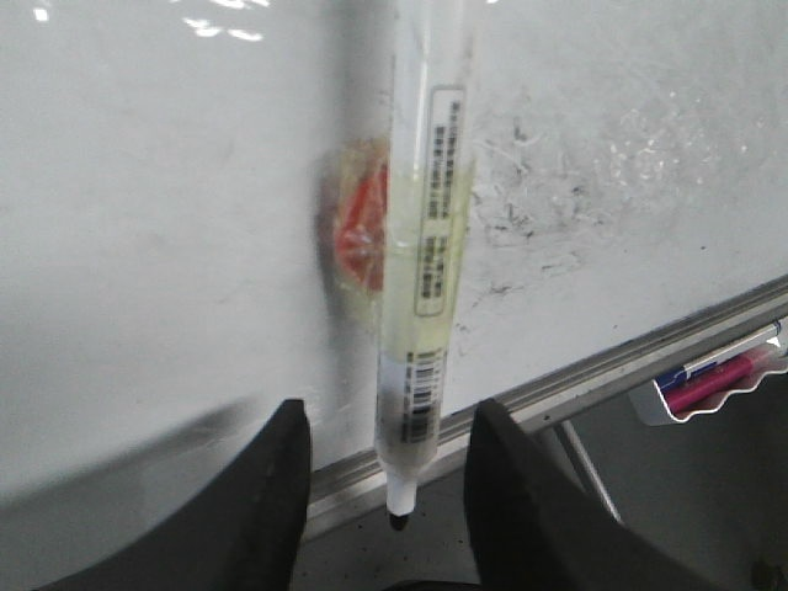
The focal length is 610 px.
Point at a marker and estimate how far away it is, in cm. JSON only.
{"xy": [431, 163], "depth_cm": 10.8}
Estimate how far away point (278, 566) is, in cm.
8.8
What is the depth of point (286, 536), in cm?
9.1
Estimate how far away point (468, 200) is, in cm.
11.9
